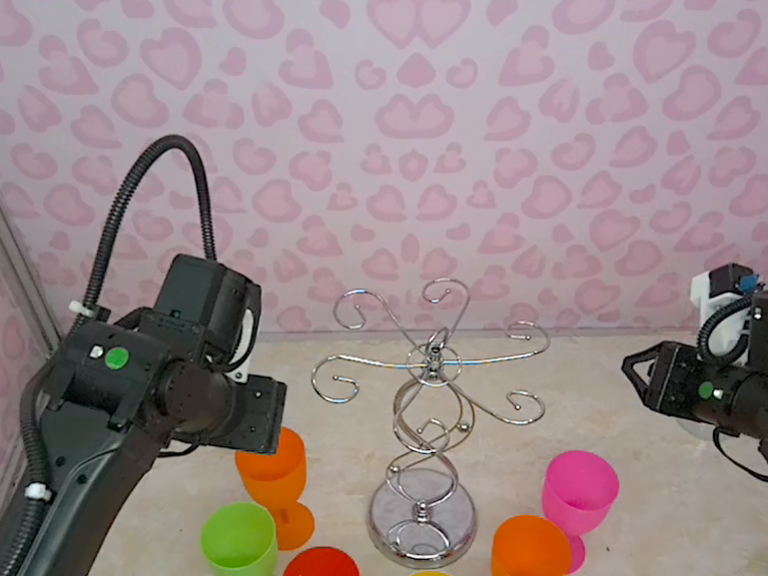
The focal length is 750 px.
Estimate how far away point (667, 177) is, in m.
1.053
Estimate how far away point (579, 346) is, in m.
1.225
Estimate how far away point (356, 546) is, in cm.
99.0
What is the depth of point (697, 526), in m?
1.012
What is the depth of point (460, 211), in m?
1.086
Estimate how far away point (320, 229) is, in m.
1.105
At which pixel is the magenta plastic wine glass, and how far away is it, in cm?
(579, 489), 89.7 cm
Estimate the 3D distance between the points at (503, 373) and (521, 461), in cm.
15.9
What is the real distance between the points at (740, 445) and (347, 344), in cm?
61.2
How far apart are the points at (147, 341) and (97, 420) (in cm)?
6.0
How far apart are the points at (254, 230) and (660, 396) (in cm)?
66.2
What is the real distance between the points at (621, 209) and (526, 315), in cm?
23.7
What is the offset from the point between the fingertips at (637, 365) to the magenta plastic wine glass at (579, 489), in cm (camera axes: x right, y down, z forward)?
-3.0, 14.4, 11.3
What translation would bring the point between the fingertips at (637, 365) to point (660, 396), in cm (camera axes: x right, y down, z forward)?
-1.7, 3.3, -10.6
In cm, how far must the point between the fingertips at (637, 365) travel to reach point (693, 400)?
11.4
